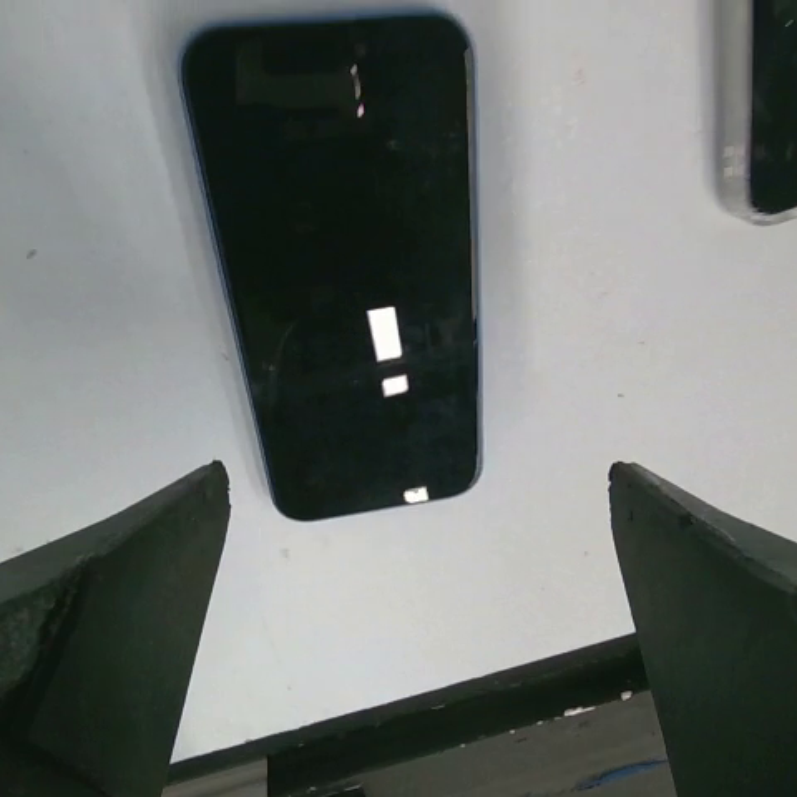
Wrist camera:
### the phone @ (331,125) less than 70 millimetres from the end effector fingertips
No

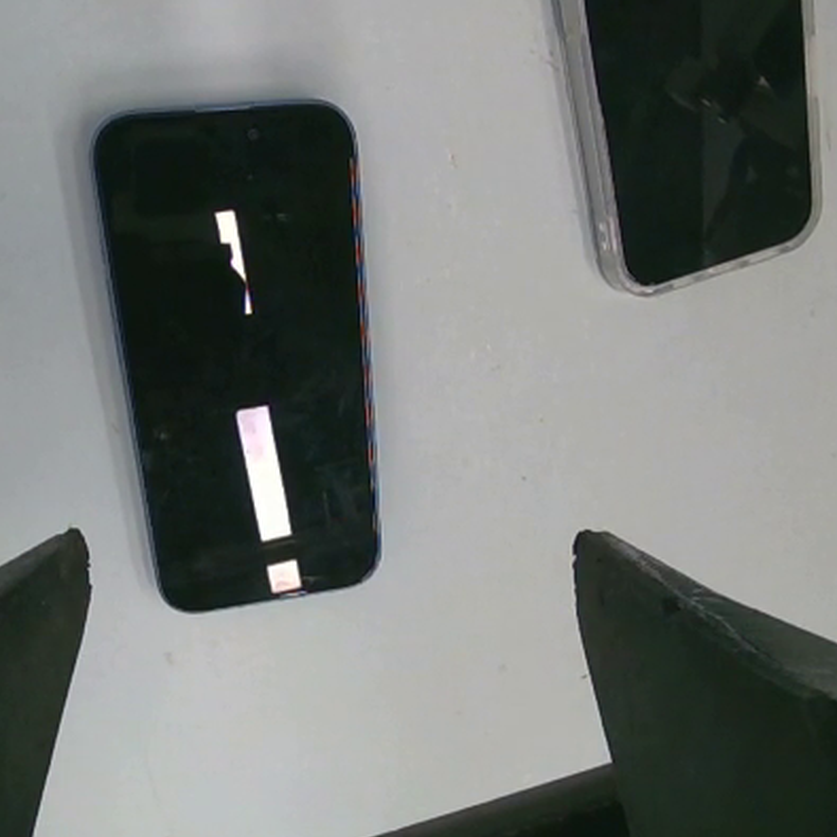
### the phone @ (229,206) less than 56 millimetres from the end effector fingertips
No

